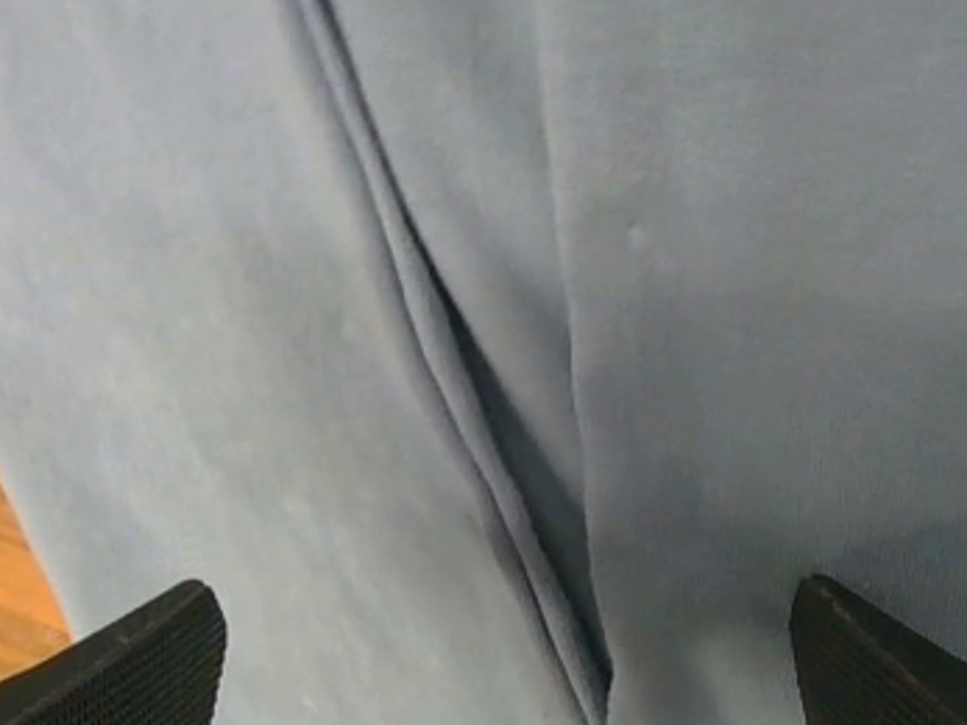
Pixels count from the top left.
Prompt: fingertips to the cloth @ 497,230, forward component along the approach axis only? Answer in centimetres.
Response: Approximately 4.0 cm.

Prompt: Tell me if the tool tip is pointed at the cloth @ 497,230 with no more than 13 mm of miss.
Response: No.

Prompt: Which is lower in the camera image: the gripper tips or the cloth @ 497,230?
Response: The gripper tips.

